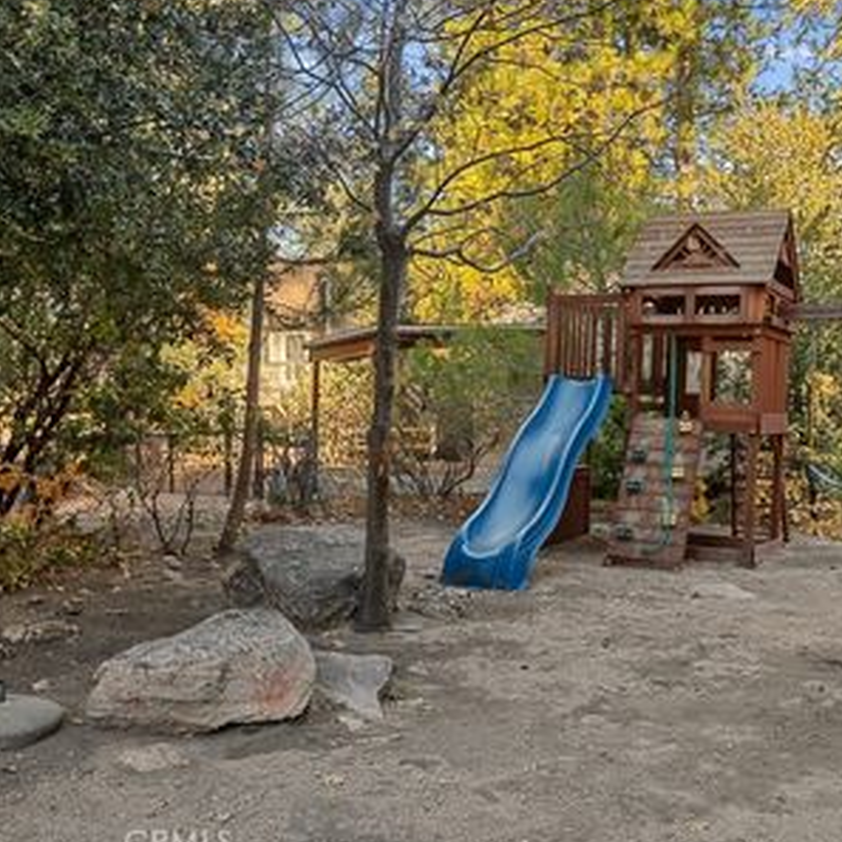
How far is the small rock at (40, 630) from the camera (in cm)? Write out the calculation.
Edges: (0, 635), (79, 627)
True size ≈ 38.9 cm
Size in the image = √((79 - 0)² + (635 - 627)²) = 79 px
Focal length ≈ 1030 px
Depth = focal length × true size / size in the image = 1030 × 38.9 / 79 = 507.2 cm
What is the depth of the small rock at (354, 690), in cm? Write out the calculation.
Edges: (316, 680), (391, 680)
True size ≈ 30.6 cm
Size in the image = 391 - 316 = 75 px
Depth = focal length × true size / size in the image = 1030 × 30.6 / 75 = 420.2 cm
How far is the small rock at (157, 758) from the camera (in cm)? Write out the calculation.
Edges: (118, 763), (185, 752)
True size ≈ 22.9 cm
Size in the image = √((185 - 118)² + (763 - 752)²) = 68 px
Depth = focal length × true size / size in the image = 1030 × 22.9 / 68 = 346.9 cm
